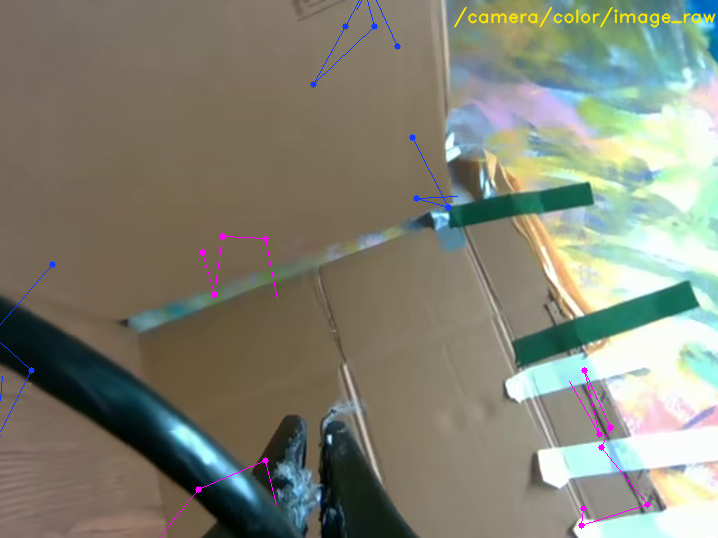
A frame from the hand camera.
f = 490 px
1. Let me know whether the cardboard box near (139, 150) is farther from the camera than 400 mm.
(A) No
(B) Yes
(B)
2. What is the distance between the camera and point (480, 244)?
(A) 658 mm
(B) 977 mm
(B)
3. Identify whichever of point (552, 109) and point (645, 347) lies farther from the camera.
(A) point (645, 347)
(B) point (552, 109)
(B)
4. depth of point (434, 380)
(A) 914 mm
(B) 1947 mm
(A)
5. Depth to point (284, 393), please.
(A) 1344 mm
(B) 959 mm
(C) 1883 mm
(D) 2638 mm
(B)
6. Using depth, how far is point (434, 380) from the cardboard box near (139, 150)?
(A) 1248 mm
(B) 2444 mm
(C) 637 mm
(C)
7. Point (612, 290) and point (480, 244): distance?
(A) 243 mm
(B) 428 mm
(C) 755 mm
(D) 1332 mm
(A)
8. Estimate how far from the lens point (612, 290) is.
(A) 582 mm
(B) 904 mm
(B)
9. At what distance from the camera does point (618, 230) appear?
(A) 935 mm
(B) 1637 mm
(A)
